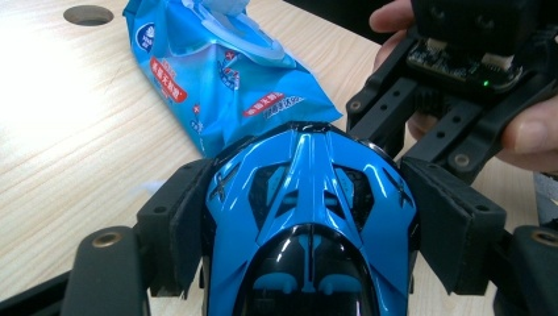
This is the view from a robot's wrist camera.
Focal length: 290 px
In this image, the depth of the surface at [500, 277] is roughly six centimetres.
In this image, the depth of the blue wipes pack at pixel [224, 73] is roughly twenty-one centimetres.
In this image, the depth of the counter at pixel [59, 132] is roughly twenty-two centimetres.
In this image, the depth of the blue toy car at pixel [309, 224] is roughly seven centimetres.
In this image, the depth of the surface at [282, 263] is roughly seven centimetres.
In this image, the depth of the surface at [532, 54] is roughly twelve centimetres.
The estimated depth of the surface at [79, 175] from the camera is twenty centimetres.
